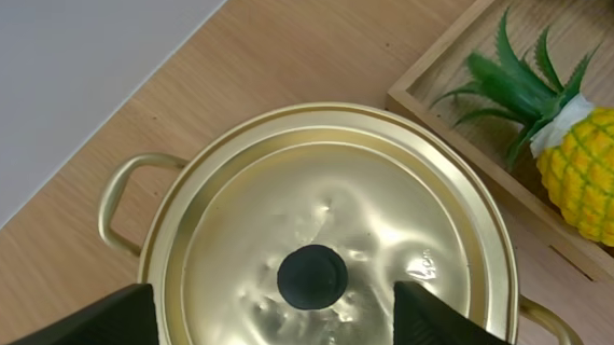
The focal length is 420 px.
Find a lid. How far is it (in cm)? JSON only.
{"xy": [285, 232], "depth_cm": 19.4}
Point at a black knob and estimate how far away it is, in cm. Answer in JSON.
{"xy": [312, 273], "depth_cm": 16.3}
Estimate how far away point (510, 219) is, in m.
0.251
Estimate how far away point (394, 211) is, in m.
0.191
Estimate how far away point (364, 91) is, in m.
0.282
